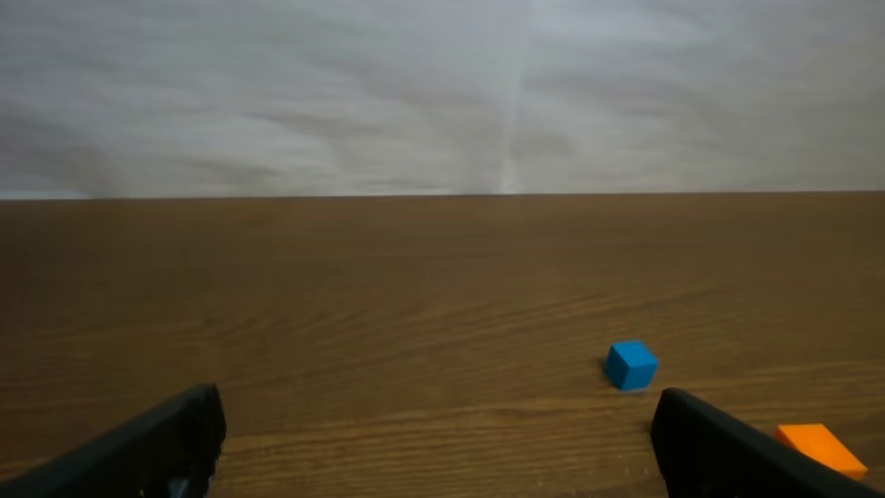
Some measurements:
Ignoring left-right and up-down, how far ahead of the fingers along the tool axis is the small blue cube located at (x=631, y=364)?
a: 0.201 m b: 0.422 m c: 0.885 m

a

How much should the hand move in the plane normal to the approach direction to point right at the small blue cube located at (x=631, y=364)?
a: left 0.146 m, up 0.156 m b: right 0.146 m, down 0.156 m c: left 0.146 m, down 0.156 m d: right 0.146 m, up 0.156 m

b

